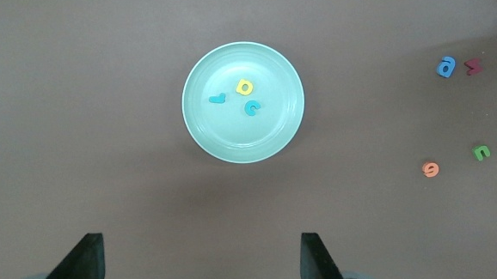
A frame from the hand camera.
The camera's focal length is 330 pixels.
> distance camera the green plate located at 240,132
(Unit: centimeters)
56.2 centimeters
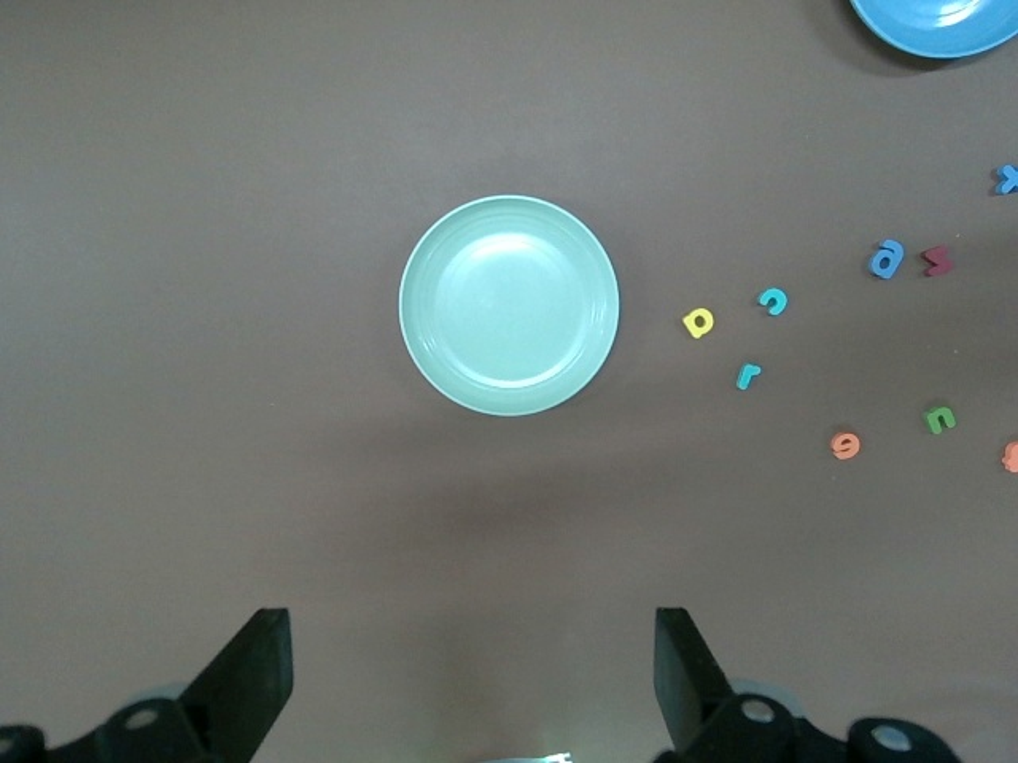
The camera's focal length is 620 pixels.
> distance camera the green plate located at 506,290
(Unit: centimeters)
56.8 centimeters
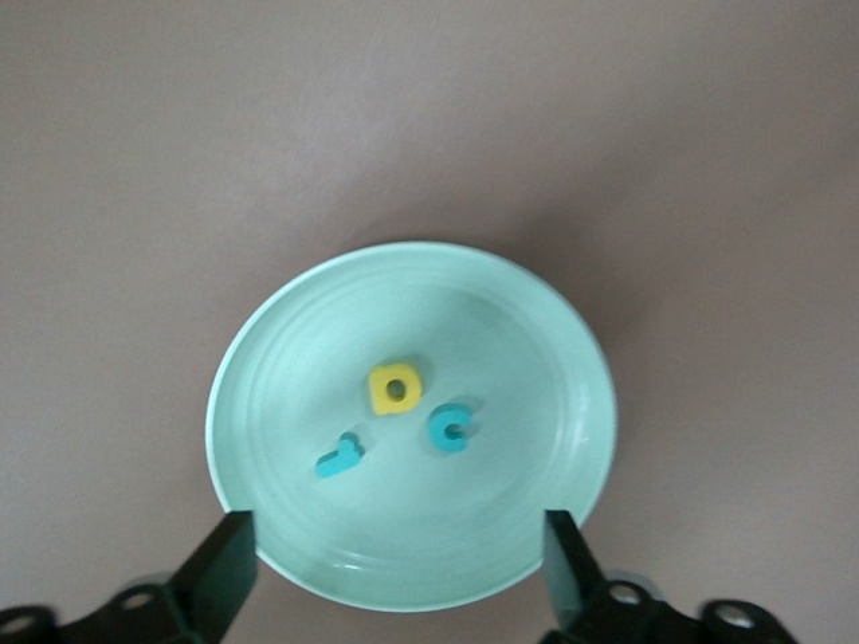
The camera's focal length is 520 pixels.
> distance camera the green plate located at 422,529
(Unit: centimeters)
28.5 centimeters
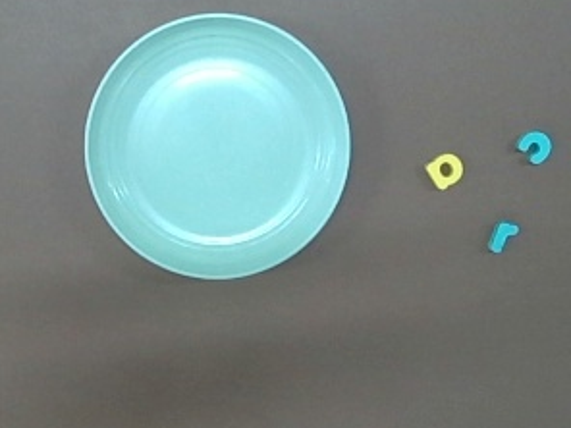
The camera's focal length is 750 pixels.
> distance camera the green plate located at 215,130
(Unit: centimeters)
57.2 centimeters
